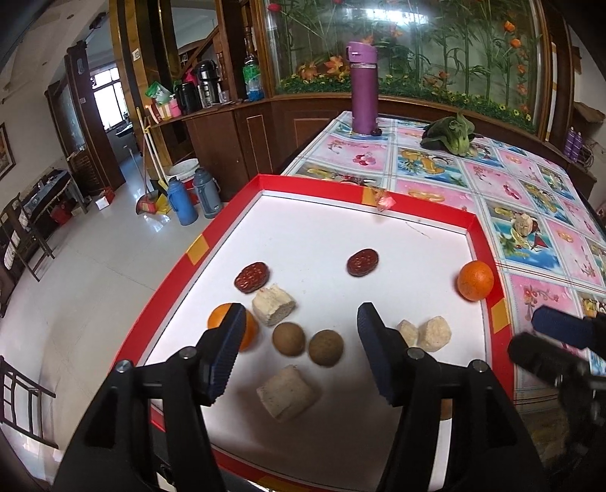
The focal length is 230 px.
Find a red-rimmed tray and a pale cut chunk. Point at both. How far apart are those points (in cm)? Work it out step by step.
Red-rimmed tray: at (485, 242), depth ≈ 17.6 cm
Pale cut chunk: at (273, 305), depth ≈ 14.9 cm
Difference in the image plane ≈ 20.4 cm
Depth difference = 17.6 - 14.9 = 2.7 cm
Straight-line distance = √(difference in the image plane² + depth difference²) = √(20.4² + 2.7²) = 20.6 cm
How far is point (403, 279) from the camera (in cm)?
18.4
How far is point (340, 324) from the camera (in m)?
0.159
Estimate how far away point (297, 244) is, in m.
0.219
